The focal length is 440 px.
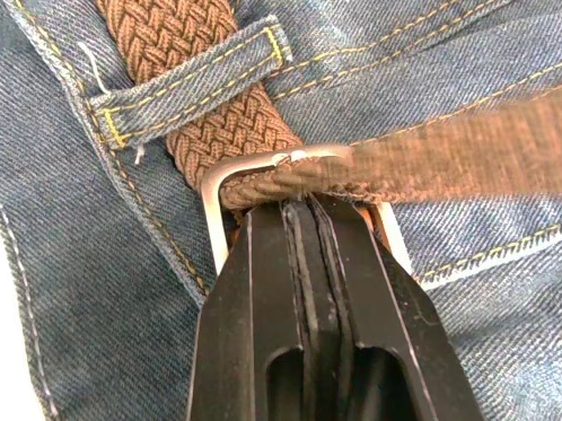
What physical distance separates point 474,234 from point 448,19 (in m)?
0.063

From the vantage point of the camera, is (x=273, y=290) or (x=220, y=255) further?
(x=220, y=255)

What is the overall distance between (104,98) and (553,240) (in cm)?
10.7

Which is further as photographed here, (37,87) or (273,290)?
(37,87)

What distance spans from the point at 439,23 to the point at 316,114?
0.048 meters

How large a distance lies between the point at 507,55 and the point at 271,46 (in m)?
0.065

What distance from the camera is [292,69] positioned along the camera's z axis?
0.364 feet

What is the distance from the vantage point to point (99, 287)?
0.098 meters

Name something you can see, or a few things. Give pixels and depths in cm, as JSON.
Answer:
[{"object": "buckle", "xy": [214, 217], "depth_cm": 9.0}]

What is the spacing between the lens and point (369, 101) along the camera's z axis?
11.3cm

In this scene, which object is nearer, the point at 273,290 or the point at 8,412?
the point at 273,290

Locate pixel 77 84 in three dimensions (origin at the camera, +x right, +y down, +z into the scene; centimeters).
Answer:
(-4.6, -2.9, 9.7)

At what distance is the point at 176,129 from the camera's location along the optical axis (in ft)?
0.329

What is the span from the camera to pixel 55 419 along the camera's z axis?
92 mm

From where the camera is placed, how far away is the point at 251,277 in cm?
6.5

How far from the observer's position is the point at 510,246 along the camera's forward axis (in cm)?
10.3

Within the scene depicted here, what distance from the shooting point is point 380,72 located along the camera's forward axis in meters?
0.116

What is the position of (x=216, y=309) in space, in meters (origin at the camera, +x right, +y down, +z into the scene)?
(-0.009, 0.014, 0.063)
